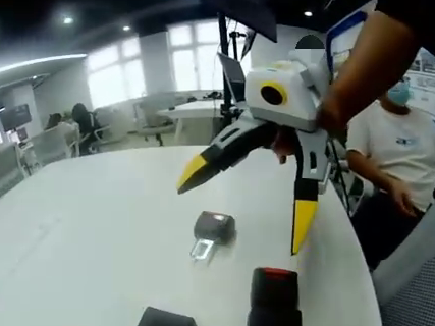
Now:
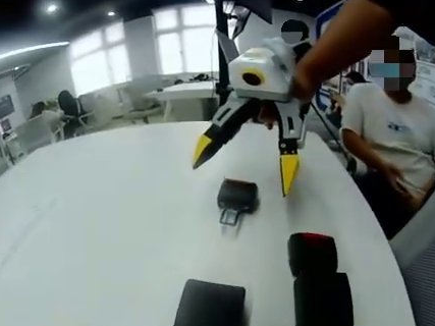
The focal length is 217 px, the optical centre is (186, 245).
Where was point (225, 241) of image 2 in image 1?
[195, 272]
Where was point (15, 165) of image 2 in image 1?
[29, 176]
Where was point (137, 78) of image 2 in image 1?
[151, 94]
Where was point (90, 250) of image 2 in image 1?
[81, 271]
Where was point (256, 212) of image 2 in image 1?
[231, 244]
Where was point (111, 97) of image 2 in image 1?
[126, 112]
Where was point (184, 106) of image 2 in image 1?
[196, 125]
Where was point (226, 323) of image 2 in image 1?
out of view
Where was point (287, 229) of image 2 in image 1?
[258, 262]
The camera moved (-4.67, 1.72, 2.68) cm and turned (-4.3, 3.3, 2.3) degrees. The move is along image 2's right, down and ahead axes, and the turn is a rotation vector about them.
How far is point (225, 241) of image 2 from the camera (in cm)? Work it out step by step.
Same point in image 1: (195, 272)
Lens distortion: small
Corrected for the turn = (195, 272) rotated by (4.3, -3.3, -2.3) degrees = (183, 255)
Shift in x = 183 − 225 = -42 px
Pixels from centre = 183 − 186 = -3 px
Depth = (focal length × move right − pixels from centre × move ahead) / shift = (217 × (-4.67) − (-3) × 2.68) / (-42) = (-1013.39 − (-8.04)) / (-42) = -1005.35 / (-42) = 23.9 cm
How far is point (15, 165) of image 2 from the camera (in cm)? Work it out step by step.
Same point in image 1: (29, 176)
Lens distortion: too large to triangulate
Depth by eye ≈ 70.3 cm
